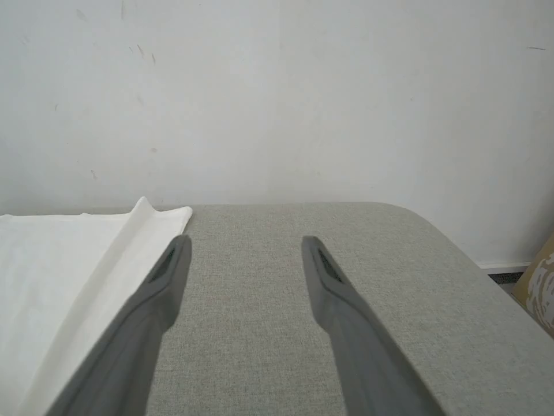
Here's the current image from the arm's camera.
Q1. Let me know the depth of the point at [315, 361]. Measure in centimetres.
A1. 22.3

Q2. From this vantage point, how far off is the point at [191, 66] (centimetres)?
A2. 44.5

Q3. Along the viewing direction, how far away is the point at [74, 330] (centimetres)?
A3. 21.7

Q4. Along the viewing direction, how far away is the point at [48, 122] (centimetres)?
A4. 45.4

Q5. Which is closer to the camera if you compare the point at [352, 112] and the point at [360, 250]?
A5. point at [360, 250]

